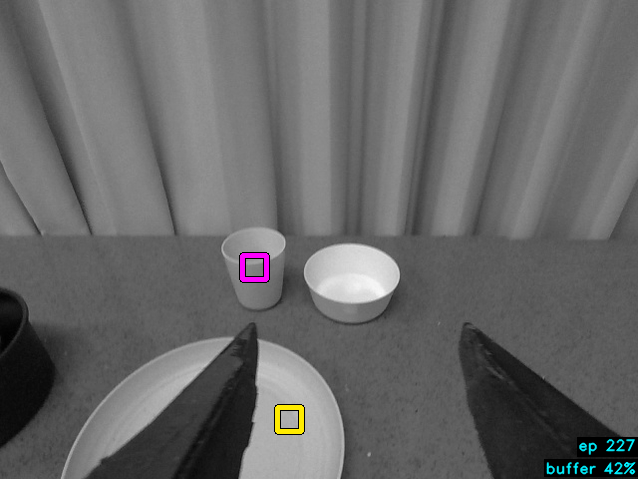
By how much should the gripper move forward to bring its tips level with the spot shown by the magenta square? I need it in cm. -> Approximately 30.5 centimetres.
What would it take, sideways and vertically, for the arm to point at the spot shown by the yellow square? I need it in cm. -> Left by 3.6 centimetres, down by 25.4 centimetres.
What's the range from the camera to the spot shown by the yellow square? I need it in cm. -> Approximately 36.6 centimetres.
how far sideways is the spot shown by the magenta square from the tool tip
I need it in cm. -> Left by 8.3 centimetres.
